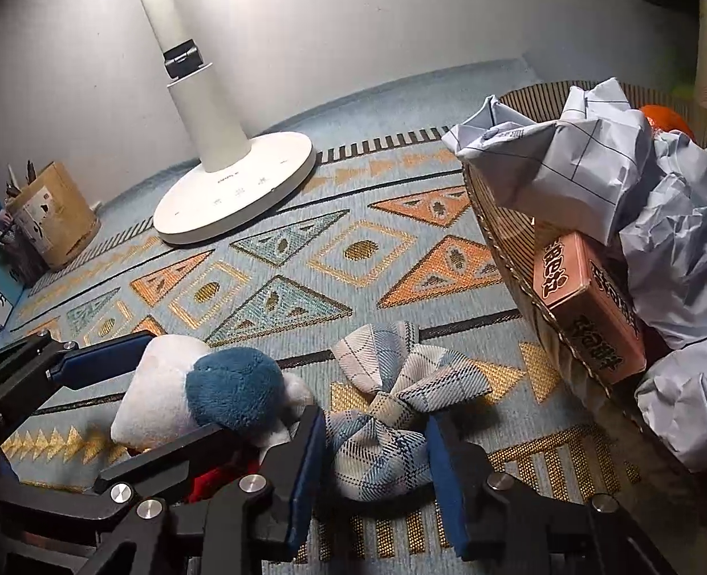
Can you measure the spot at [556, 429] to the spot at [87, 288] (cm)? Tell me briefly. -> Close to 38.2 centimeters.
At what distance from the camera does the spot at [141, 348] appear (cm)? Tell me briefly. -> It's about 14.8 centimeters away.
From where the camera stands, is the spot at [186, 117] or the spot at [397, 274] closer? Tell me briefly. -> Closer: the spot at [397, 274]
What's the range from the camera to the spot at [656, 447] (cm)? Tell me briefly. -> Depth: 3.7 centimeters.
